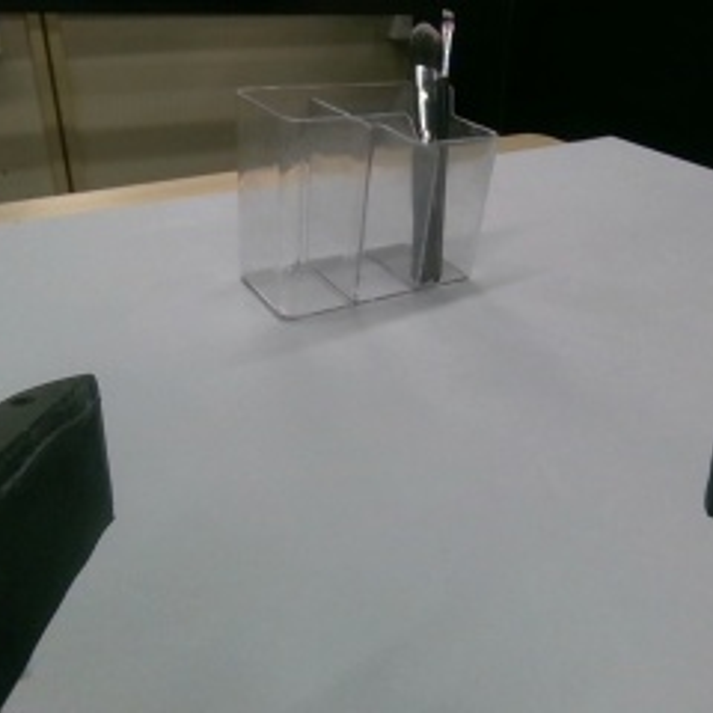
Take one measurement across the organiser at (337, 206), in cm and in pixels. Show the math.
True size ≈ 13.8 cm
Edges: (238, 221), (490, 133)
Size in pixels = √((490 - 238)² + (221 - 133)²) = 267 px
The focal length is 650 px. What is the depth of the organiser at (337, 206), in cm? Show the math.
Depth = focal length · true size / size in pixels = 650 · 13.8 / 267 = 33.6 cm
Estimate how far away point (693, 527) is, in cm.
23.3
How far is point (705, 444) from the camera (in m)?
0.274
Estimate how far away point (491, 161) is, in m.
0.342
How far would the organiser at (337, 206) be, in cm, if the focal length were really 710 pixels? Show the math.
Depth = focal length · true size / size in pixels = 710 · 13.8 / 267 = 36.7 cm
